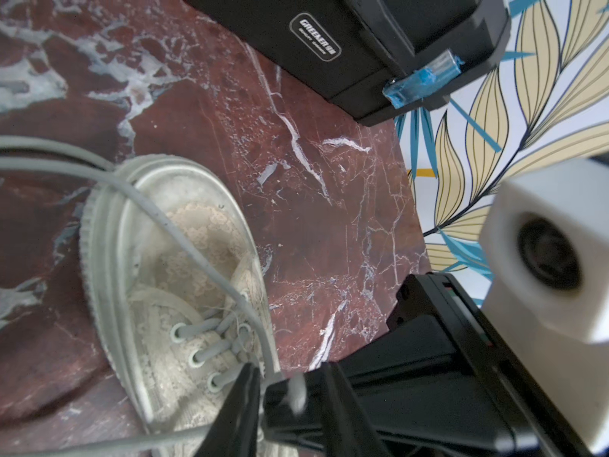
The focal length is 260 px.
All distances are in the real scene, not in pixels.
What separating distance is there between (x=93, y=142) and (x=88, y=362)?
0.119 meters

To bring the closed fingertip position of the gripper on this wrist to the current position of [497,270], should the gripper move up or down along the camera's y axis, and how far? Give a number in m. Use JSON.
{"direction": "up", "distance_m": 0.037}

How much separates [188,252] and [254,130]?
0.144 metres

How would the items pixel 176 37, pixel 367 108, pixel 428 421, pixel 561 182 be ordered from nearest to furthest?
pixel 561 182
pixel 428 421
pixel 176 37
pixel 367 108

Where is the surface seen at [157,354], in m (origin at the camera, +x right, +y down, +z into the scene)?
(-0.070, 0.056, 0.117)

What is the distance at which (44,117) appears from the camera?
0.432ft

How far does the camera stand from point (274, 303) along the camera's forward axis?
0.232m

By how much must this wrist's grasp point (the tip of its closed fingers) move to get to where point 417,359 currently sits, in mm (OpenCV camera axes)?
(51, -1, 11)

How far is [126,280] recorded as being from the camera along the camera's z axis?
0.113 meters

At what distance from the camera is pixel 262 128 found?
0.250 meters

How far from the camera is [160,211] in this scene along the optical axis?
0.123 meters

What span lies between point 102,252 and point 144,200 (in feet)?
0.096

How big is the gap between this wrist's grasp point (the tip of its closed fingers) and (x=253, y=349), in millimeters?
63

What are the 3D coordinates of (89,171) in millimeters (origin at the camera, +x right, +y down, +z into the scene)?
(-119, -30, 134)

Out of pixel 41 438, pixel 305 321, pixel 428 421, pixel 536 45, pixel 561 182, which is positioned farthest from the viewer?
pixel 536 45

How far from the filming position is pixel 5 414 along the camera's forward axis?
0.109 meters

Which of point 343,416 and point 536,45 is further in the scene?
point 536,45

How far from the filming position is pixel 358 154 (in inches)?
15.19

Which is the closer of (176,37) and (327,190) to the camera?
(176,37)

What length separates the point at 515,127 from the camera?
455 millimetres

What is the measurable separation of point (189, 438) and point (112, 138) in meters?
0.165

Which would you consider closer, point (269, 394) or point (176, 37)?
point (269, 394)

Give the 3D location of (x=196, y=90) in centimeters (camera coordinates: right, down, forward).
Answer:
(-8.8, -10.6, 20.3)

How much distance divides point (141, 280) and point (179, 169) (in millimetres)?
57

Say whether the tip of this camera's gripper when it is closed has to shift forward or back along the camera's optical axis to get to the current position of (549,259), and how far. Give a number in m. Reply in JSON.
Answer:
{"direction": "back", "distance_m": 0.020}

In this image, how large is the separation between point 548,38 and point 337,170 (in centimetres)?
38.1

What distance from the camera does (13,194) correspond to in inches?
4.69
